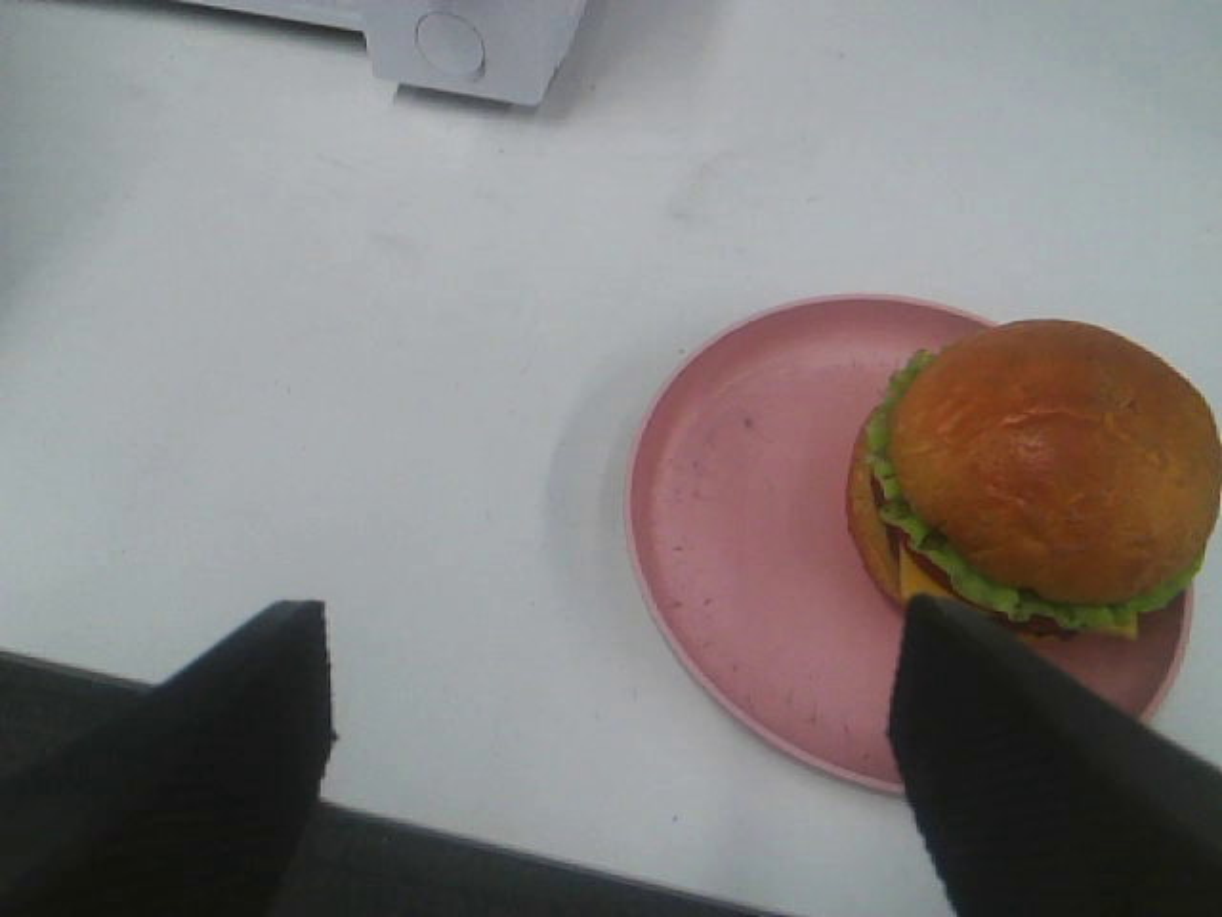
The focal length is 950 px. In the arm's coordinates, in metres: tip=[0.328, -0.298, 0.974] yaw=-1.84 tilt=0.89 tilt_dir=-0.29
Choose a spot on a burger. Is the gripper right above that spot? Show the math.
Burger: at (1041, 480)
Where the gripper would land: (579, 864)
Offset right in the picture ≈ 0.133 m
Offset up in the picture ≈ 0.093 m
Picture right, in the arm's axes = (cos(yaw), sin(yaw)) = (cos(-1.84), sin(-1.84)) = (-0.266, -0.964)
Picture up, in the arm's axes = (-sin(yaw), cos(yaw)) = (0.964, -0.266)
Move = offset right * picture right + offset up * picture up = 0.133 * (-0.266, -0.964) + 0.093 * (0.964, -0.266) = (0.054, -0.153) m
Goal = tip + move = (0.328, -0.298) + (0.054, -0.153) = (0.382, -0.451) m
Distance to move = sqrt(0.054^2 + (-0.153)^2) = 0.162 m
Lined up (within 0.02 m)? 0.162 >= 0.02, so no
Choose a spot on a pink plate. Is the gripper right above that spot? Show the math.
Pink plate: at (764, 554)
Where the gripper would land: (579, 864)
Offset right in the picture ≈ 0.072 m
Offset up in the picture ≈ 0.110 m
Picture right, in the arm's axes = (cos(yaw), sin(yaw)) = (cos(-1.84), sin(-1.84)) = (-0.266, -0.964)
Picture up, in the arm's axes = (-sin(yaw), cos(yaw)) = (0.964, -0.266)
Move = offset right * picture right + offset up * picture up = 0.072 * (-0.266, -0.964) + 0.110 * (0.964, -0.266) = (0.087, -0.099) m
Goal = tip + move = (0.328, -0.298) + (0.087, -0.099) = (0.415, -0.397) m
Distance to move = sqrt(0.087^2 + (-0.099)^2) = 0.132 m
Lined up (within 0.02 m)? 0.132 >= 0.02, so no
